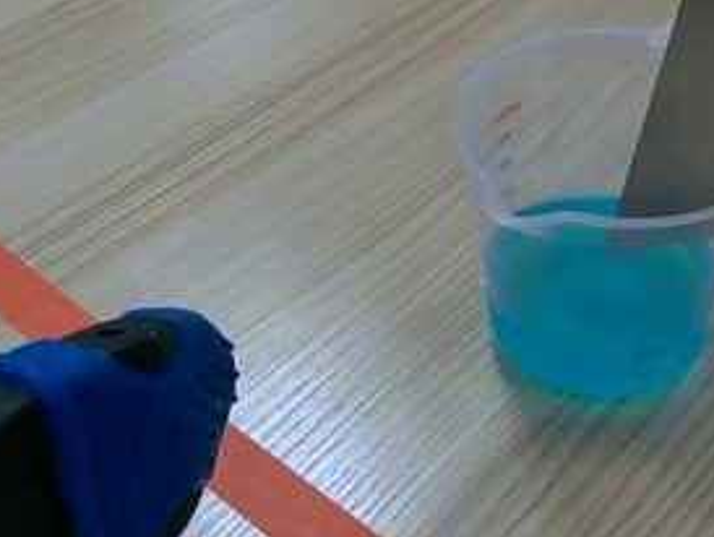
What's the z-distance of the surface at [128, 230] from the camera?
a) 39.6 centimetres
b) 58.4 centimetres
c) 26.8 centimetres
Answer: a
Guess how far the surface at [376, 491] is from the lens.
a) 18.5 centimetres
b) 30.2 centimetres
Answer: b
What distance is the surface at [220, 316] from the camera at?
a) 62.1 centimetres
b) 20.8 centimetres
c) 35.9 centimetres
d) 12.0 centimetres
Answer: c
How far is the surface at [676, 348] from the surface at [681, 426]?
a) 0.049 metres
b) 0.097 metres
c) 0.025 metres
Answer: c
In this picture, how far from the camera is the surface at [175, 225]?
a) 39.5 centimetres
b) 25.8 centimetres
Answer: a
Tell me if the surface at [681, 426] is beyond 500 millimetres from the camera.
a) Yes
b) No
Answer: b
